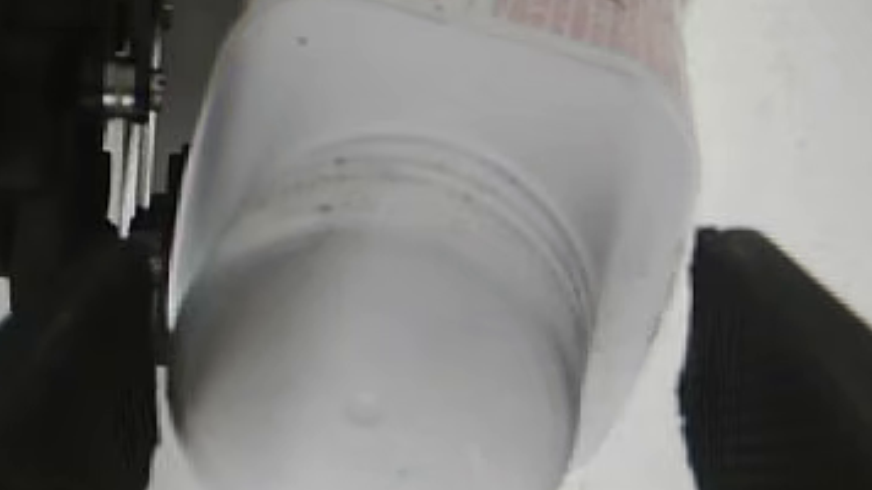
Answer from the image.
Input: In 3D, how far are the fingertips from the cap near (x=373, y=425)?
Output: 14 millimeters
